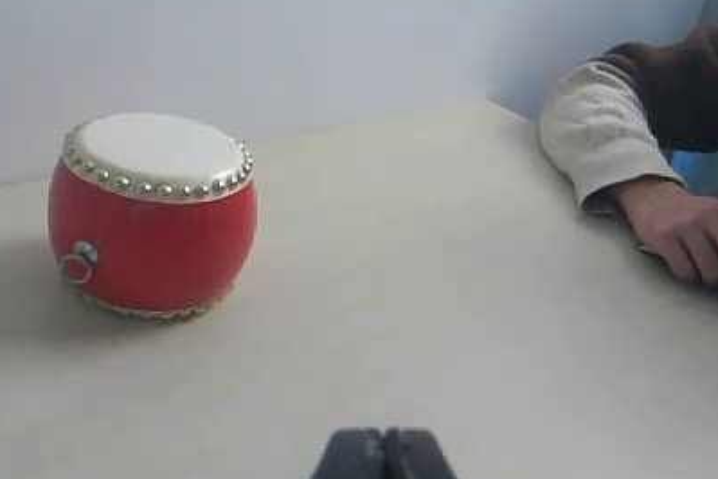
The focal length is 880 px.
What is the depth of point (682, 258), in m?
0.797
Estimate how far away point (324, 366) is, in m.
0.586
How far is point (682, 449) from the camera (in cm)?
58.6
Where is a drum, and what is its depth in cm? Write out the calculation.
Pixel: (152, 189)
Opposite edges: (49, 216), (256, 216)
Span in pixels = 256 - 49 = 207 px
True span ≈ 13.0 cm
Distance from the camera = focal length × true span / span in pixels = 880 × 13.0 / 207 = 55.3 cm
